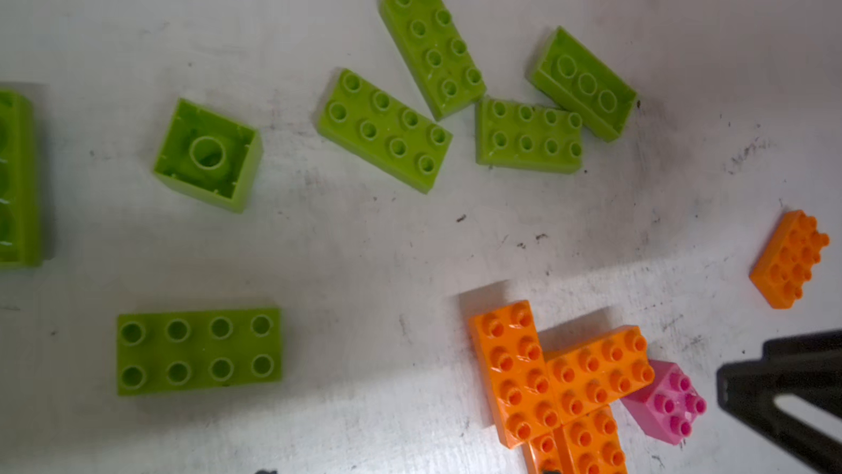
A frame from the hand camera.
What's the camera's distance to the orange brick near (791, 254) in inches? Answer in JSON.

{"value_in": 10}

